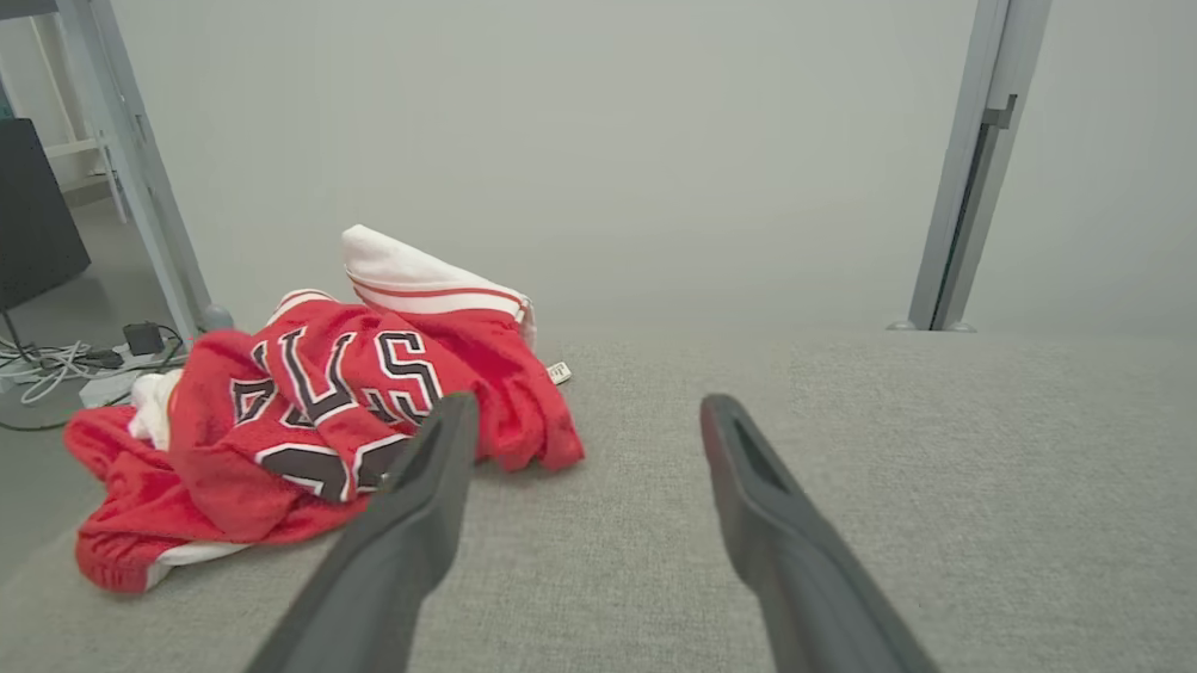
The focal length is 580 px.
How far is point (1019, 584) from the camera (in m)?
0.221
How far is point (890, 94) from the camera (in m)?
0.611
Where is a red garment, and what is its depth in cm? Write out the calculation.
Position in the image: (303, 401)
Edge pixels: (100, 478), (529, 351)
Span in the image = sqrt((529 - 100)^2 + (478 - 351)^2) = 447 px
True span ≈ 20.2 cm
Depth = focal length * true span / span in the image = 580 * 20.2 / 447 = 26.2 cm
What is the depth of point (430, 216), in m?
0.764
